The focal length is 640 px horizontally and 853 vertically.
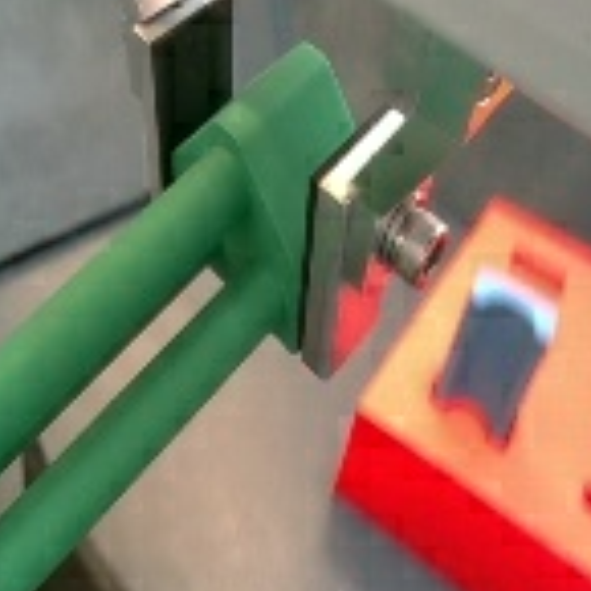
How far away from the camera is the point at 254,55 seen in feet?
1.954

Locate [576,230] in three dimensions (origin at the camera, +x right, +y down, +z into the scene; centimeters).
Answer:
(21.6, -3.6, 52.0)

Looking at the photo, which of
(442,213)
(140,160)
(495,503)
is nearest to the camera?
(495,503)

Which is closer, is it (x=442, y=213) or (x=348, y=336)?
(x=348, y=336)

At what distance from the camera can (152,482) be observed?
32.2cm

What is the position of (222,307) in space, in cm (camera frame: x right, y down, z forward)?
(-1.5, 0.2, 12.8)

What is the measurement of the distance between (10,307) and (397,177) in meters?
0.329

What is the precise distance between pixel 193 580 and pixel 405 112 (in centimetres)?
22.4

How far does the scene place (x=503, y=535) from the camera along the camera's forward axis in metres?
0.300

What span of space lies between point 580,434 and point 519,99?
0.256 meters

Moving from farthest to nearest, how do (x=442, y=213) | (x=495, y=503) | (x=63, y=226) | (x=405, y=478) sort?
(x=442, y=213) > (x=63, y=226) > (x=405, y=478) > (x=495, y=503)

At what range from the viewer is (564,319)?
1.349ft

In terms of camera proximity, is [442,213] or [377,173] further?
[442,213]

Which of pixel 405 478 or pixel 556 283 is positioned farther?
pixel 556 283

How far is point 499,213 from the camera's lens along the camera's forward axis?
485 millimetres

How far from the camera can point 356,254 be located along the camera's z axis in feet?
0.384

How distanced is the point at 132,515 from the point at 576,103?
0.903 feet

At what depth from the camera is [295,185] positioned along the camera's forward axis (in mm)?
127

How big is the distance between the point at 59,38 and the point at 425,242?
0.412 m

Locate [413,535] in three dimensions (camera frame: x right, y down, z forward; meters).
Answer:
(0.061, 0.093, 0.328)

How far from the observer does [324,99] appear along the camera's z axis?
13.2 cm

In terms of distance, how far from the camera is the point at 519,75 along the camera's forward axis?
0.248 feet

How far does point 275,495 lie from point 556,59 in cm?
28.4
